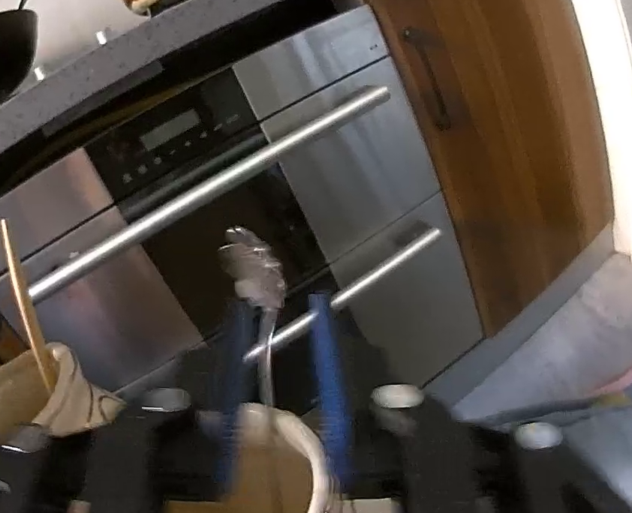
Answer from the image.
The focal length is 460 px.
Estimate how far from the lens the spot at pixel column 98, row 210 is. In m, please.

0.477

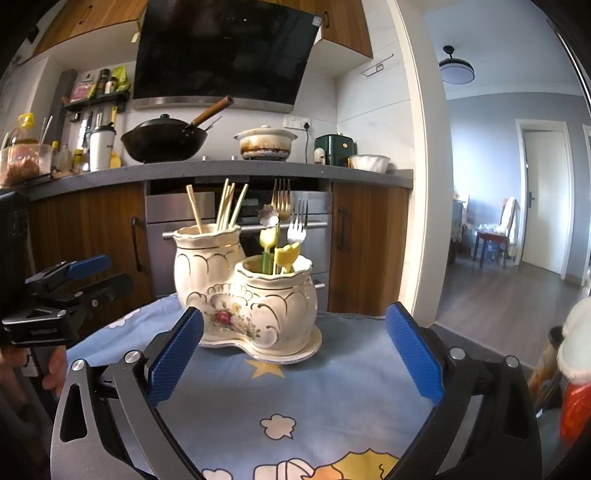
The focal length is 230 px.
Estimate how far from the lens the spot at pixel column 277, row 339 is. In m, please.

0.216

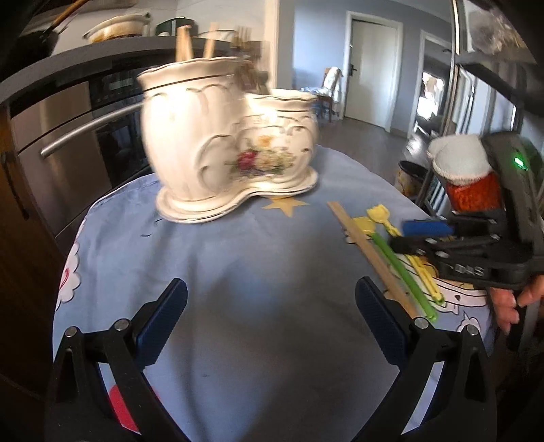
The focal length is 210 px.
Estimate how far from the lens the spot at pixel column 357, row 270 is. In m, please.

0.164

